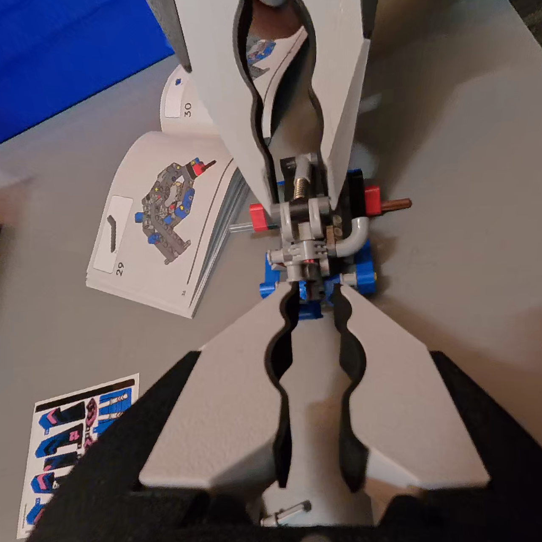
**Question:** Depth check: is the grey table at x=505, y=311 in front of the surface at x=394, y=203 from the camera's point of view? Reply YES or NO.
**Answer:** YES.

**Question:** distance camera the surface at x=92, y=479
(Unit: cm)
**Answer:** Roughly 6.4 centimetres.

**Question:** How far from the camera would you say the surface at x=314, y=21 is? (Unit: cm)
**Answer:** Roughly 14.2 centimetres.

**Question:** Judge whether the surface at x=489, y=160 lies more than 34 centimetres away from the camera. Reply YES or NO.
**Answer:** NO.

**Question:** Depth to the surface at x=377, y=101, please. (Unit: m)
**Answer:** Roughly 0.230 metres.

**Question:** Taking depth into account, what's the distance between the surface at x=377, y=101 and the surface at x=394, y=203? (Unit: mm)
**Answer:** Roughly 83 millimetres.

